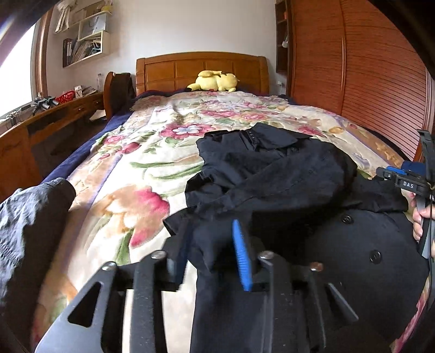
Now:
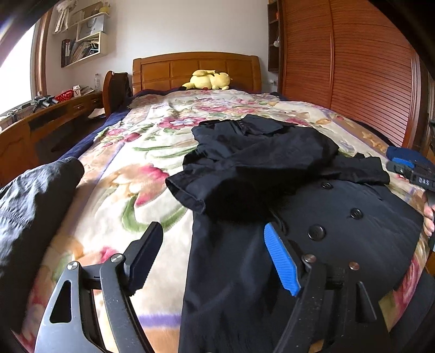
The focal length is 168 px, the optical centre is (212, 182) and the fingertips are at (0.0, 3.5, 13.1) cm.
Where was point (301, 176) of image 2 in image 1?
[321, 208]
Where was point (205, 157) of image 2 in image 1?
[211, 183]
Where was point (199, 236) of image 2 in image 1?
[203, 300]
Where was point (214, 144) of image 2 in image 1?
[221, 165]
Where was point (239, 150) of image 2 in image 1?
[251, 173]
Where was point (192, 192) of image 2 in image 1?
[195, 242]
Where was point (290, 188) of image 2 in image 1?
[308, 225]
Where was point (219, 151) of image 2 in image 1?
[228, 174]
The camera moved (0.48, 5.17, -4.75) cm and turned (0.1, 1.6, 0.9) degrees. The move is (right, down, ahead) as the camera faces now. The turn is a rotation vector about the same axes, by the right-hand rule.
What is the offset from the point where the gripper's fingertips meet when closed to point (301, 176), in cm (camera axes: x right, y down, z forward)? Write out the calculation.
Same point in image 1: (321, 208)
Lens distortion: too large to triangulate
Depth by eye: about 25.9 cm
Right of the camera: about 15.1 cm
Down from the camera: about -1.1 cm
From the fingertips = (right, down, depth) - fingertips = (15.1, -1.1, 25.9) - (0.0, 3.5, 13.1) = (15.1, -4.6, 12.8) cm
Would closing now pinch that exact spot? no
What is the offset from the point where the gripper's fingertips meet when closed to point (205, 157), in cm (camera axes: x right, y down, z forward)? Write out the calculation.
Same point in image 1: (211, 183)
Lens distortion: small
Corrected for the turn = (211, 183) rotated by (-0.1, -1.6, -0.9) degrees = (206, 183)
Shift in y = 183 - 157 = 26 px
Pixels from centre = 183 - 182 = 1 px
Depth = (focal length * move down - pixels from centre * move ahead) / shift = (168 * 5.17 - 1 * (-4.75)) / 26 = (868.56 - (-4.75)) / 26 = 873.31 / 26 = 33.6 cm
Right of the camera: about -1.6 cm
Down from the camera: about -5.0 cm
From the fingertips = (right, down, depth) - fingertips = (-1.6, -5.0, 33.6) - (0.0, 3.5, 13.1) = (-1.6, -8.5, 20.5) cm
Would closing now pinch that exact spot? no
